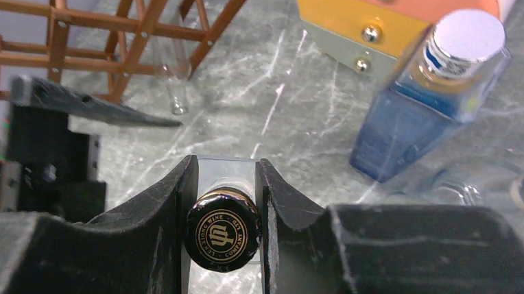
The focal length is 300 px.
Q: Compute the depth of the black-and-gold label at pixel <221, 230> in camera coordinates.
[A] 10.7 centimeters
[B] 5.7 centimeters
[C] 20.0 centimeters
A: A
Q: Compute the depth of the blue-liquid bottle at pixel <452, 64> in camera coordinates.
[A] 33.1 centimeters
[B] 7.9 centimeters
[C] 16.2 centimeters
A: C
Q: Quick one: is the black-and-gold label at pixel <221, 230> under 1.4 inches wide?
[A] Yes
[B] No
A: A
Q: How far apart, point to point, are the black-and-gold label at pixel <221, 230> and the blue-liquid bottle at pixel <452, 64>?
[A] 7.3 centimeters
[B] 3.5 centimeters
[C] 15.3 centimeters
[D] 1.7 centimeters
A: C
